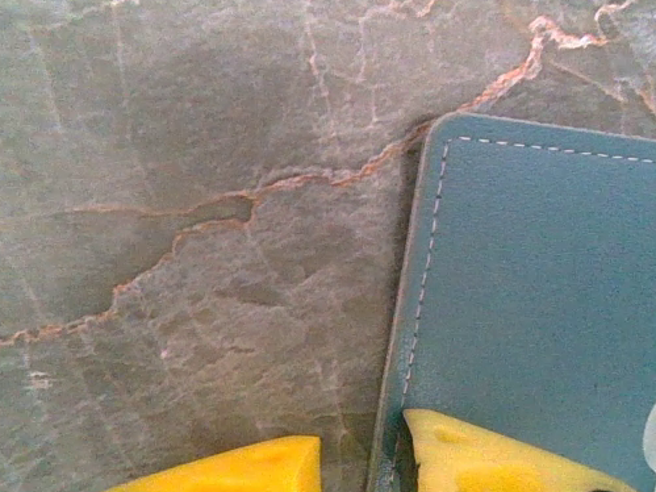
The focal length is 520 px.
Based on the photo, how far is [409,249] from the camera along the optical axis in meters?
0.086

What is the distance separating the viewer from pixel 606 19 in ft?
0.277

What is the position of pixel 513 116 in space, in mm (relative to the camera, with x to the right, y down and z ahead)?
(31, -22, 85)

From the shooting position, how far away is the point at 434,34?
0.080 meters

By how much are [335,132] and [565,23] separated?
4.3 centimetres

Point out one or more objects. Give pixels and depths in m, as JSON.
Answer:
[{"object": "teal cover", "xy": [567, 284], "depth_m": 0.089}]

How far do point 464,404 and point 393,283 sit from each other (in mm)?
26

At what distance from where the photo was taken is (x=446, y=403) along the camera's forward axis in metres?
0.091

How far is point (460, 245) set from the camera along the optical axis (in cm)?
8.6

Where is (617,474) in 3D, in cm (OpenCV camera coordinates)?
(5.7, 4.5, 9.9)

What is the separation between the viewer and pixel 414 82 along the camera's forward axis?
8.1 centimetres

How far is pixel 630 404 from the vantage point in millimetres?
96

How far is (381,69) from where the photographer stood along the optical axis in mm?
79

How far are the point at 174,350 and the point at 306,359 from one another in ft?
0.071

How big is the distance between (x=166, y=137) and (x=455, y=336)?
2.23 inches
